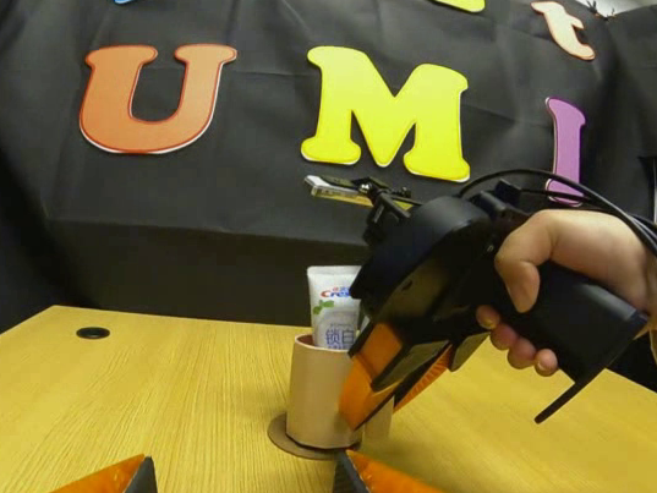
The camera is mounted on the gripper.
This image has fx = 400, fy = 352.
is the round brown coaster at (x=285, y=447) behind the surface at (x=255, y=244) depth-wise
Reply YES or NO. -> NO
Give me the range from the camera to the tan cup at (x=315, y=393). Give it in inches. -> 11 inches
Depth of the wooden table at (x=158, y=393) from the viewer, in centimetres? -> 35 centimetres
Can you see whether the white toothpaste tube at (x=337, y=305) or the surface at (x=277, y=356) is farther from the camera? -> The surface at (x=277, y=356)
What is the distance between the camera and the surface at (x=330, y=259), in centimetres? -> 70 centimetres
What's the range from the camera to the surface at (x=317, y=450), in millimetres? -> 292 millimetres
